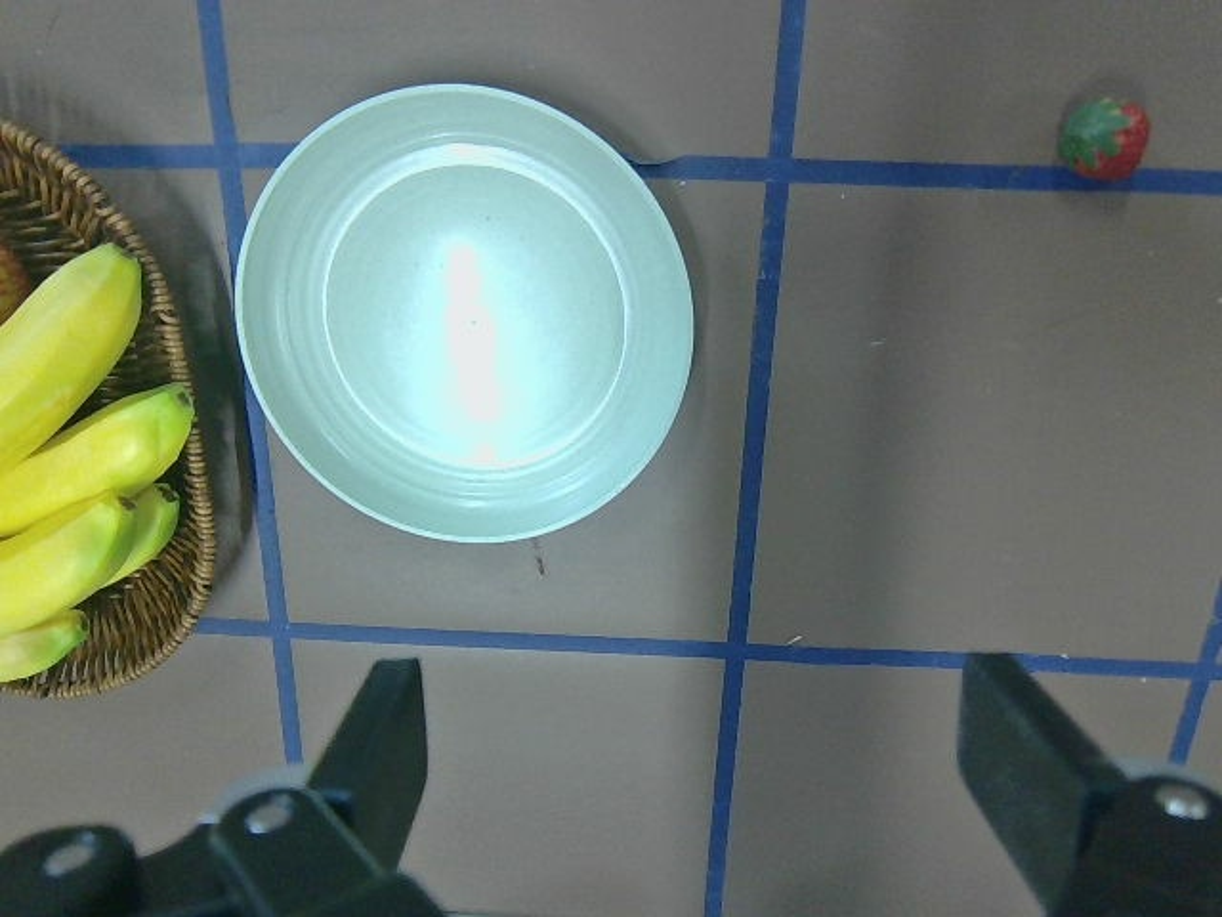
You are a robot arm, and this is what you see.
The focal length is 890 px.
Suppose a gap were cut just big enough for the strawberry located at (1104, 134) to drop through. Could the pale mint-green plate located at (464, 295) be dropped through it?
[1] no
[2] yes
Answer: 1
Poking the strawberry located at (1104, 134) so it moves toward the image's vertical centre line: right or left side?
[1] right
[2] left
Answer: 1
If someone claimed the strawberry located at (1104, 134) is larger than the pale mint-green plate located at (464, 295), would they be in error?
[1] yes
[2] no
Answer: 1
